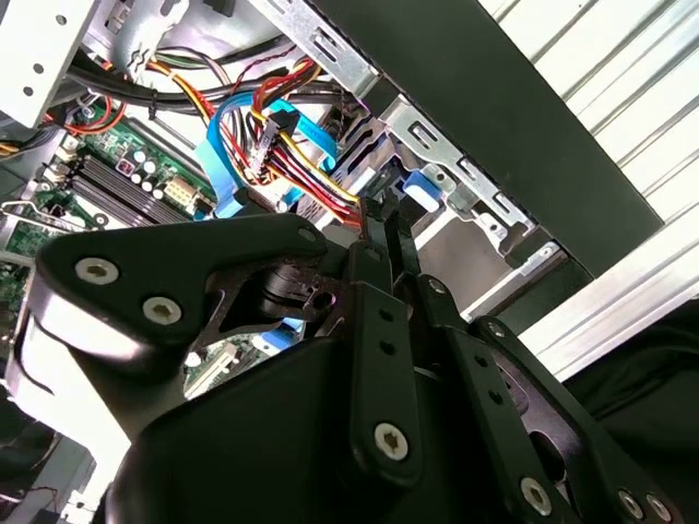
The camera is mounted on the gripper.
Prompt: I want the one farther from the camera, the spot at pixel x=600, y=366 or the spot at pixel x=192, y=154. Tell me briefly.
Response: It's the spot at pixel x=600, y=366.

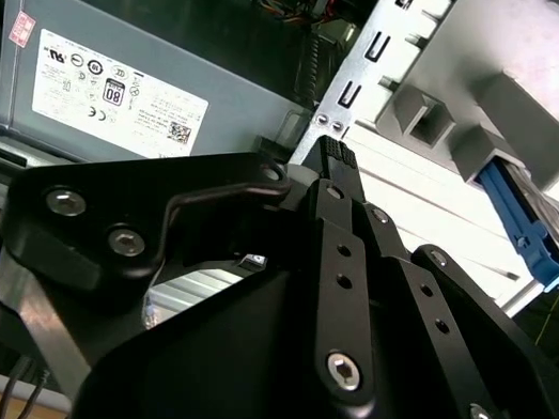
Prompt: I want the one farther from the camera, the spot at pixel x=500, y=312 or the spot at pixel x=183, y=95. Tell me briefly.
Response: It's the spot at pixel x=183, y=95.

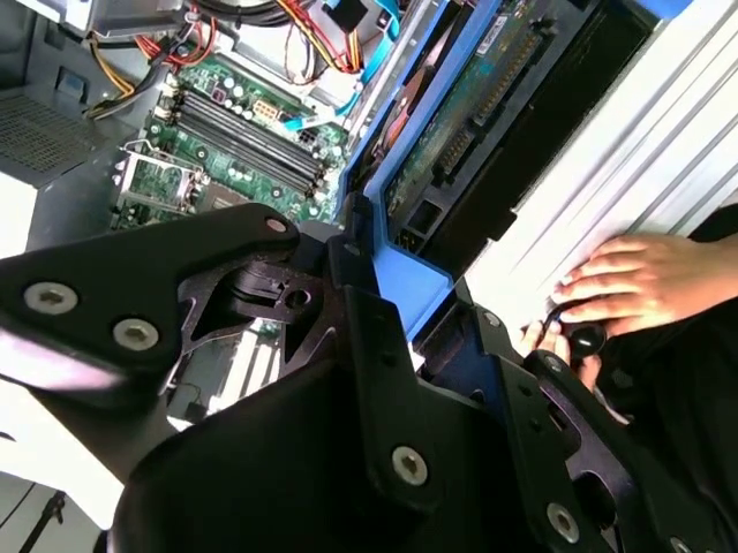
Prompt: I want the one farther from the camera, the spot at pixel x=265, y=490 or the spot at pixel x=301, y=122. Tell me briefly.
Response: It's the spot at pixel x=301, y=122.

